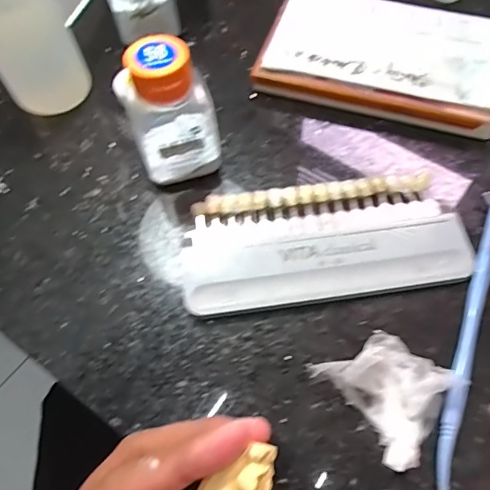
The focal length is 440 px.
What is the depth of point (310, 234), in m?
0.23
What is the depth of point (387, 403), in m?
0.19
